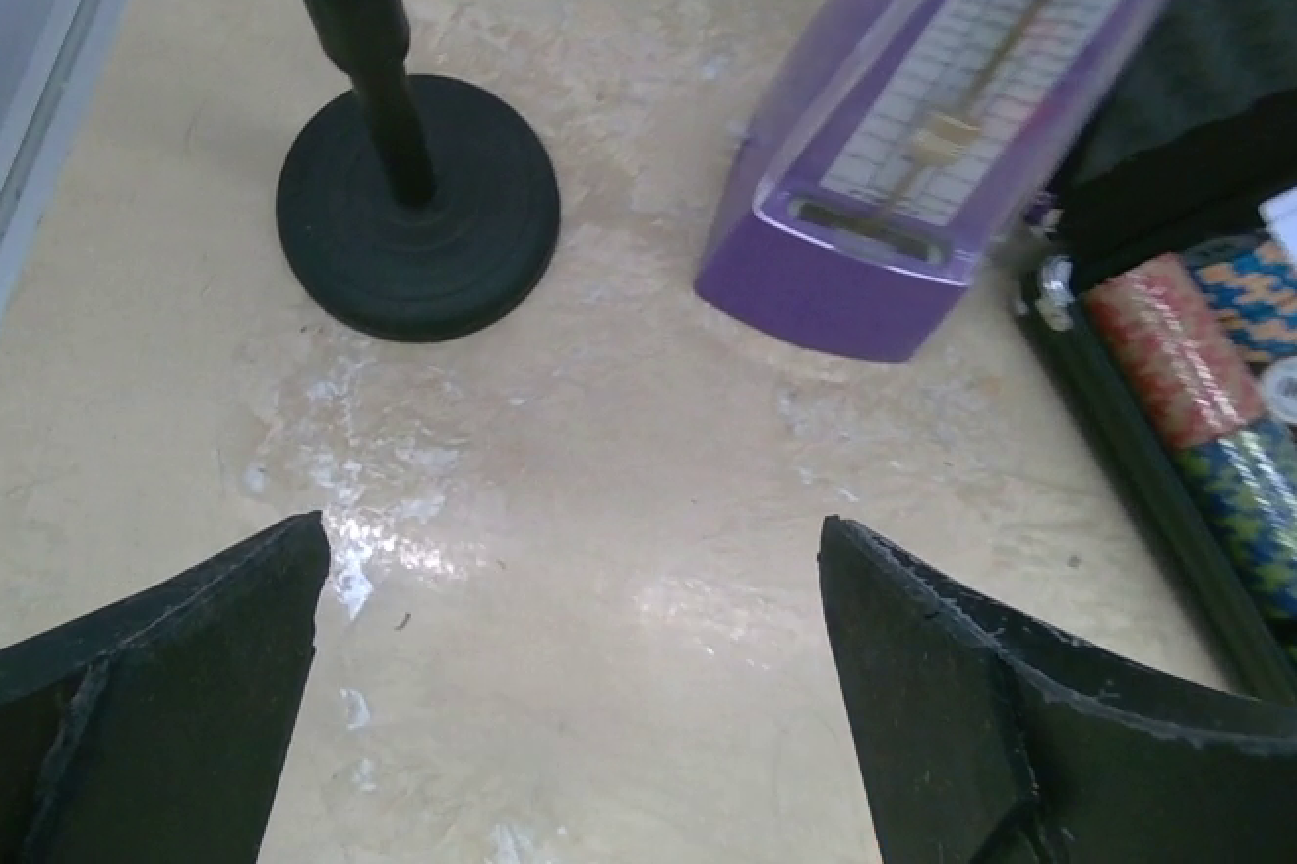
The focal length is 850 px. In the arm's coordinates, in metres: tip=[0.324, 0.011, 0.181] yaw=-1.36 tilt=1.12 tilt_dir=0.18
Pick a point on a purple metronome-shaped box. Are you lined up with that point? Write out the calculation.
Purple metronome-shaped box: at (951, 97)
Where the gripper would land if lowered vertically: (560, 590)
Offset right in the picture ≈ 0.100 m
Offset up in the picture ≈ 0.122 m
Picture right, in the arm's axes = (cos(yaw), sin(yaw)) = (cos(-1.36), sin(-1.36)) = (0.209, -0.978)
Picture up, in the arm's axes = (-sin(yaw), cos(yaw)) = (0.978, 0.209)
Move = offset right * picture right + offset up * picture up = 0.100 * (0.209, -0.978) + 0.122 * (0.978, 0.209) = (0.140, -0.072) m
Goal = tip + move = (0.324, 0.011) + (0.140, -0.072) = (0.464, -0.061) m
Length of the move = sqrt(0.140^2 + (-0.072)^2) = 0.157 m
Lined up (within 0.02 m)? 0.157 >= 0.02, so no
